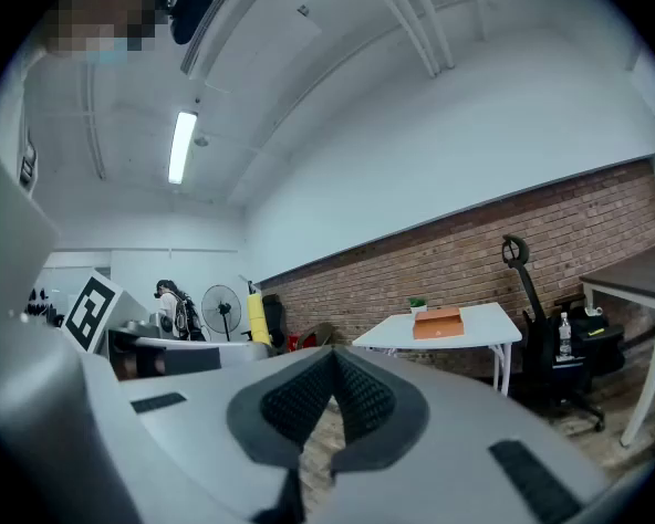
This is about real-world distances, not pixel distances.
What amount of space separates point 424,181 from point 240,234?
3443 mm

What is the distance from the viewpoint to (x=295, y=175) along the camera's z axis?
2.257 meters

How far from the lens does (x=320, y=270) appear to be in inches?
83.44

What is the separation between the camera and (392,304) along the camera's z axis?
1474 mm

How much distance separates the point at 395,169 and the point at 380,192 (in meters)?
0.250

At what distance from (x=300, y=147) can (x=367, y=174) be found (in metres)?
1.374

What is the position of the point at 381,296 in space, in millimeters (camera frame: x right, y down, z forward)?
(518, 337, 1553)

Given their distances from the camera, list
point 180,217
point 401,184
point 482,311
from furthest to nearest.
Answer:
point 180,217 → point 401,184 → point 482,311

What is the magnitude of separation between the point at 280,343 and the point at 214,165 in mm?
3068

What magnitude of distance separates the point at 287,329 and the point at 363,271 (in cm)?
174.6

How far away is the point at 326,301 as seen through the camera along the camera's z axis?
2030 millimetres

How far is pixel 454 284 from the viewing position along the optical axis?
1.118m

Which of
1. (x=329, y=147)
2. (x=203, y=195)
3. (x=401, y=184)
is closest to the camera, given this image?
(x=401, y=184)

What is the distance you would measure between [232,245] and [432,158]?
353.5 cm

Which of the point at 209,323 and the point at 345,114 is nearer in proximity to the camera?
the point at 345,114

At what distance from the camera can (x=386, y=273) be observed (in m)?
1.519

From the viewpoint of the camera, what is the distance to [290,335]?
255.8 cm

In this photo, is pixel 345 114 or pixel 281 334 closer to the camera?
pixel 345 114

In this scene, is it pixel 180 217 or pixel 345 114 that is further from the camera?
pixel 180 217

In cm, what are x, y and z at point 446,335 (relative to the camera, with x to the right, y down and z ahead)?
(53.8, 33.4, 62.4)

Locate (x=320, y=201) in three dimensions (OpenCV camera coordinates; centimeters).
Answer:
(-8.7, -71.4, 191.9)

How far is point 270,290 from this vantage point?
117.66 inches

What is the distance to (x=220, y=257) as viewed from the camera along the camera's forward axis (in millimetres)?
2992
